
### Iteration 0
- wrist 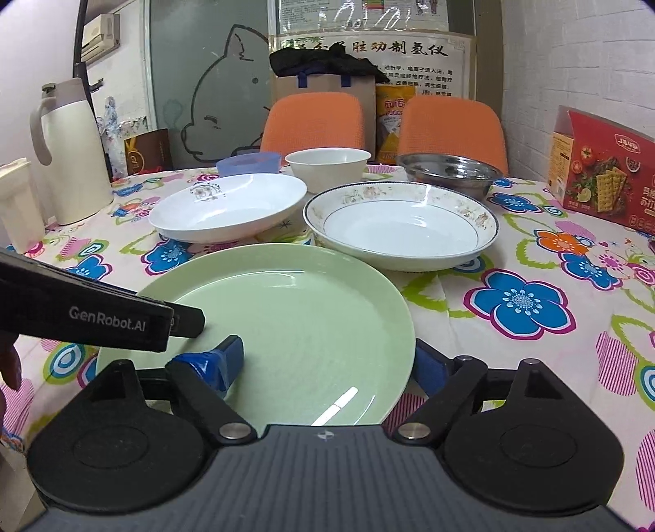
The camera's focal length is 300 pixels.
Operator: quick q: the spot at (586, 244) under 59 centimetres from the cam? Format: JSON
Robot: {"estimate": true}
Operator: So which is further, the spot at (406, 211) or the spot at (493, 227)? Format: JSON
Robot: {"estimate": "spot at (406, 211)"}
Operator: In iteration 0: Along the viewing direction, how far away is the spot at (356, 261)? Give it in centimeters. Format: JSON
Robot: {"estimate_cm": 20.8}
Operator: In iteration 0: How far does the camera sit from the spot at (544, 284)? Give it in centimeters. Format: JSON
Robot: {"estimate_cm": 20.7}

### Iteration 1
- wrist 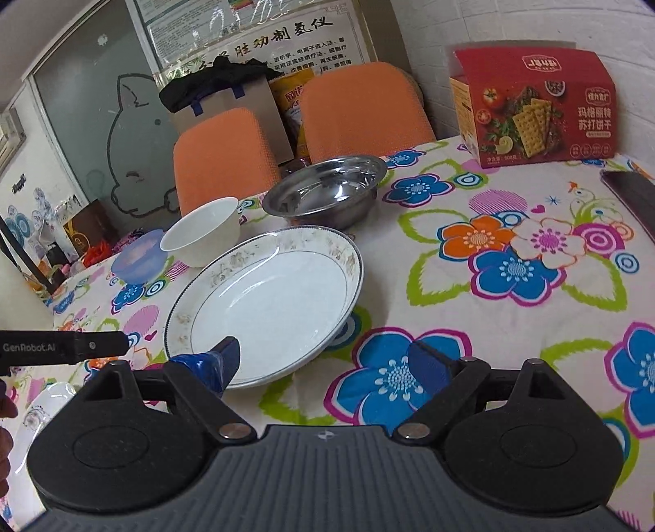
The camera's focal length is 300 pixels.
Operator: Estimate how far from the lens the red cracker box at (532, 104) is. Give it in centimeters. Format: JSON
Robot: {"estimate_cm": 26.5}

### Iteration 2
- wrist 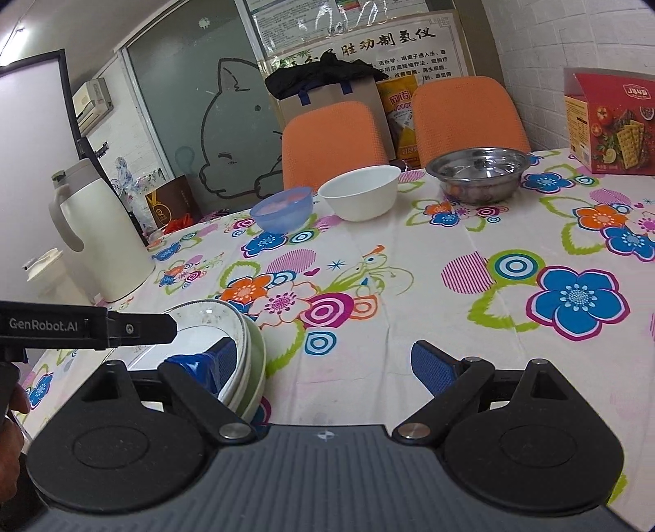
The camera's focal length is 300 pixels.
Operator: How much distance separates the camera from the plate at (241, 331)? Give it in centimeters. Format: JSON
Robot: {"estimate_cm": 20.5}

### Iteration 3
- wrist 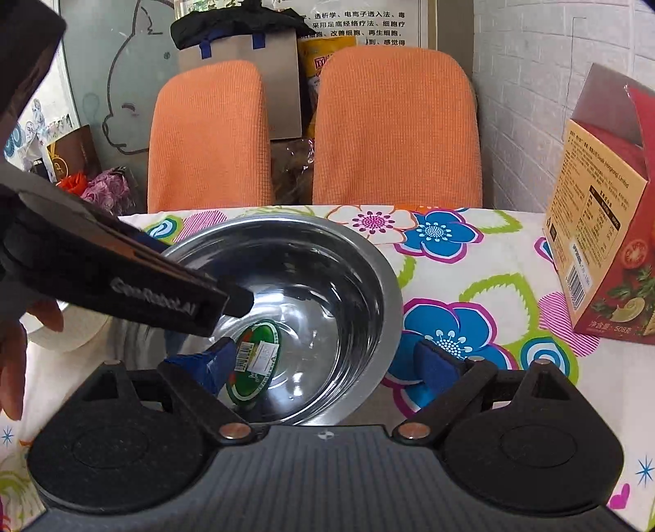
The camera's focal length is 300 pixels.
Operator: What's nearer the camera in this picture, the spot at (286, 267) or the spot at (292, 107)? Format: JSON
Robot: {"estimate": "spot at (286, 267)"}
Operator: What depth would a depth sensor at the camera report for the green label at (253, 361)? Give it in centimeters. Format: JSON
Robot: {"estimate_cm": 15.0}

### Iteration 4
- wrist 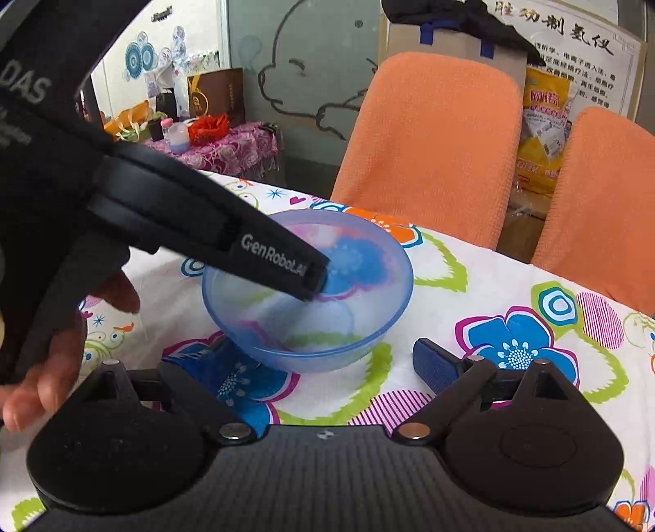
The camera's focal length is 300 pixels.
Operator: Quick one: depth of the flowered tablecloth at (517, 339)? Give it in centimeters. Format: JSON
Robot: {"estimate_cm": 16.5}
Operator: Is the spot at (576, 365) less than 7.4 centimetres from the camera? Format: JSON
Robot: {"estimate": false}
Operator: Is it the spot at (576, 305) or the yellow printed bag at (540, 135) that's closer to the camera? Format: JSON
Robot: {"estimate": "spot at (576, 305)"}
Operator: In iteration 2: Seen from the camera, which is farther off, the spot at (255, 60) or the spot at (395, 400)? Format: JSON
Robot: {"estimate": "spot at (255, 60)"}
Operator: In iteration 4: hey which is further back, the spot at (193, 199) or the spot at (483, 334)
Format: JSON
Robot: {"estimate": "spot at (483, 334)"}
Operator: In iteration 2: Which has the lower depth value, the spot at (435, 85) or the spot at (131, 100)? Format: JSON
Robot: {"estimate": "spot at (435, 85)"}
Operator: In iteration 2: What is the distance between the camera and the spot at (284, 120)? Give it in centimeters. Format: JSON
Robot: {"estimate_cm": 118.6}
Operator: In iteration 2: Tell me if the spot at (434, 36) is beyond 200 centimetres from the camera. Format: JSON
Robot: {"estimate": false}
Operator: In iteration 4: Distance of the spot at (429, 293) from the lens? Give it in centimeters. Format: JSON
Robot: {"estimate_cm": 19.6}
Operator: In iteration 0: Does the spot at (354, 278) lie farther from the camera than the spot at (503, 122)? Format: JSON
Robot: {"estimate": false}
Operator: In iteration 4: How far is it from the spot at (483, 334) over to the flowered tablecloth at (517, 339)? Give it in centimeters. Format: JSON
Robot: {"estimate_cm": 2.5}
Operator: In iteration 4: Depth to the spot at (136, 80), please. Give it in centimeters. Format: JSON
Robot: {"estimate_cm": 167.0}
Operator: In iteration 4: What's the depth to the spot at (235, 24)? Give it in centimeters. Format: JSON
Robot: {"estimate_cm": 110.8}
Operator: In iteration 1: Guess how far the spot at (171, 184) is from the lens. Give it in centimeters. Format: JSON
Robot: {"estimate_cm": 143.3}
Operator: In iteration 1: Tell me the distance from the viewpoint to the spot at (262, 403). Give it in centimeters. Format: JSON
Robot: {"estimate_cm": 18.7}
